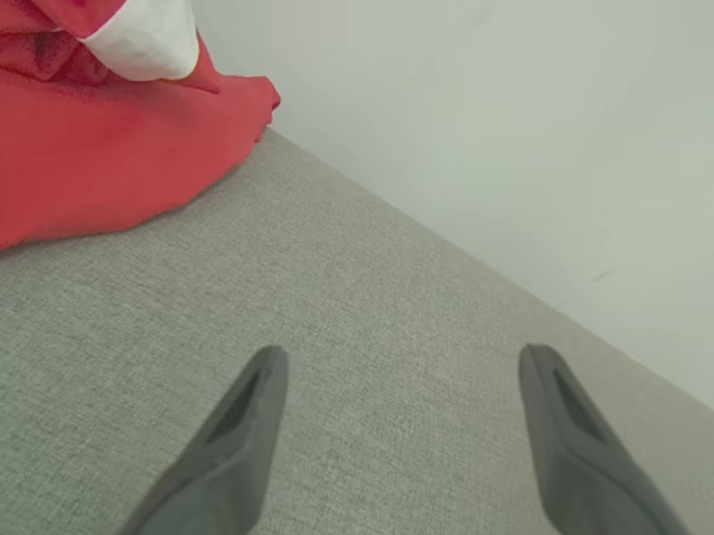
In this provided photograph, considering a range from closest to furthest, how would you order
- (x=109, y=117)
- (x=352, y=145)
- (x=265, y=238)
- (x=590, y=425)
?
(x=590, y=425) → (x=109, y=117) → (x=265, y=238) → (x=352, y=145)

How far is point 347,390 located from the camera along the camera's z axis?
0.26 m

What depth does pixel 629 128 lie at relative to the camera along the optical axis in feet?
1.84

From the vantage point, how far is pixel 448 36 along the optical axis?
55.8 cm

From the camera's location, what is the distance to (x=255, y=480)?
8.5 cm

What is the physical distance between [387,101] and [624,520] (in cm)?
55.9

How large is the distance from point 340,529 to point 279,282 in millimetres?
129

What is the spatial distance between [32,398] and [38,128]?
11.7cm

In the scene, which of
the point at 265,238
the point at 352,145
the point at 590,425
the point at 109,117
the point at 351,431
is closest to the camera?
the point at 590,425

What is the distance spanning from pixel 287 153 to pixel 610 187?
13.60 inches

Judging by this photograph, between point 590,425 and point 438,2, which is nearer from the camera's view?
point 590,425

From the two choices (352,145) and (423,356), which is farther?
(352,145)

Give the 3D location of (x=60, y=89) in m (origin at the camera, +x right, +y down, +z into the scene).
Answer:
(-0.130, -0.078, 0.273)

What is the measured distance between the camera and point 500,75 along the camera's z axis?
56.3cm

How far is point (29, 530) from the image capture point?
16.0cm

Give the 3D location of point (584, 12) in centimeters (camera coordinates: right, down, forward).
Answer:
(20.6, -22.8, 53.1)

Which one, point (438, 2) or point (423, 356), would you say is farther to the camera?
point (438, 2)

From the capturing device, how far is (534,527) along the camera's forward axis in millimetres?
245

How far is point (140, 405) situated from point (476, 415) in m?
0.16

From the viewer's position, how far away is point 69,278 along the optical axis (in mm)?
232

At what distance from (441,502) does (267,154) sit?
0.858 feet

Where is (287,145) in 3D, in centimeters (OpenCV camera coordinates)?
(-4.9, -8.9, 45.1)

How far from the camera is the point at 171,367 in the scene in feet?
0.73
